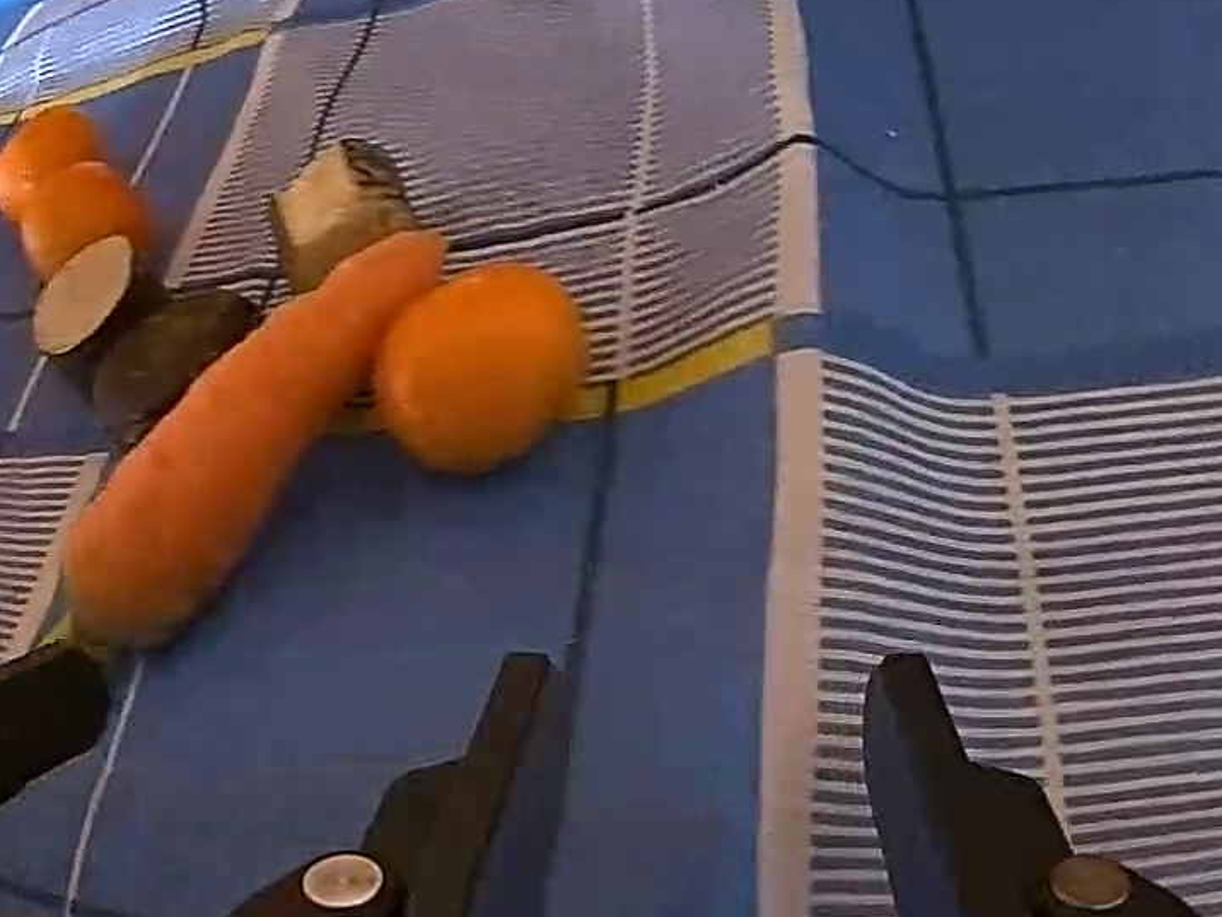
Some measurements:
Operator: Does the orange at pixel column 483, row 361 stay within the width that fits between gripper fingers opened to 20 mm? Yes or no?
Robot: no
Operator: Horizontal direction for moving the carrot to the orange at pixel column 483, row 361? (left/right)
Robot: right
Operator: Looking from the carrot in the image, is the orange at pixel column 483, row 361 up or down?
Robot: up
